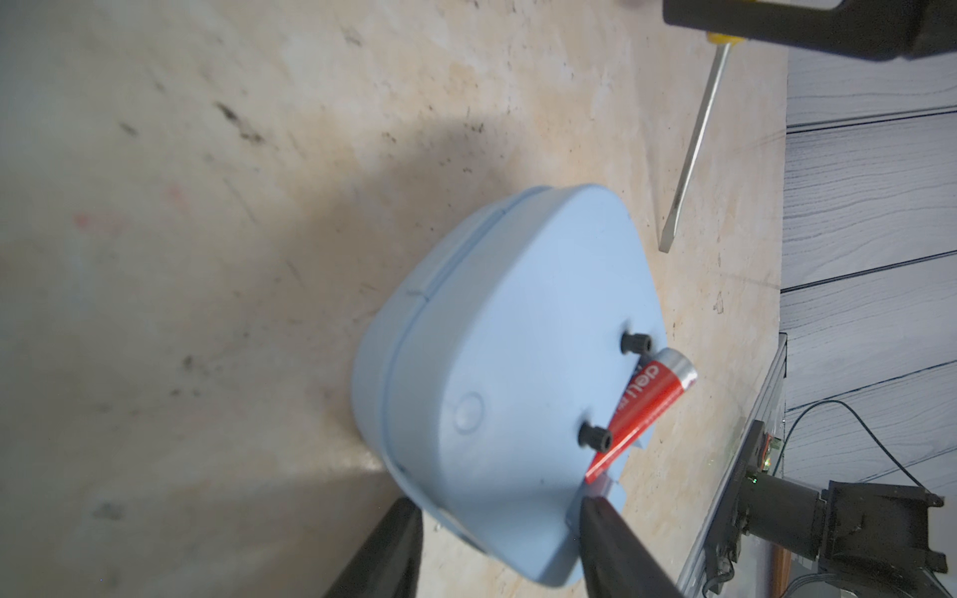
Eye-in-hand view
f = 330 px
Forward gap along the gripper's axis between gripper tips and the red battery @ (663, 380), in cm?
That'd be 2.1 centimetres.
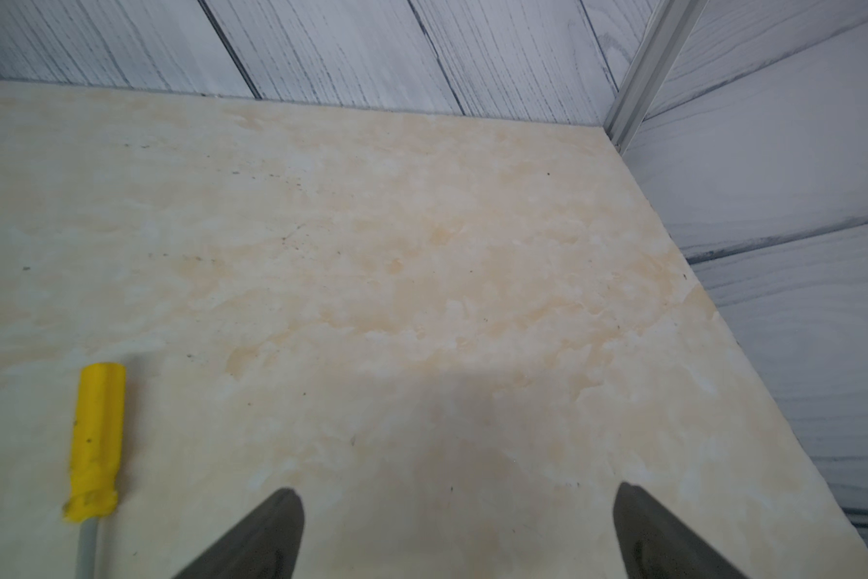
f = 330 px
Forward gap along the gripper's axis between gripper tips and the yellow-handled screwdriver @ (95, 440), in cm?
That'd be 4.2 centimetres.
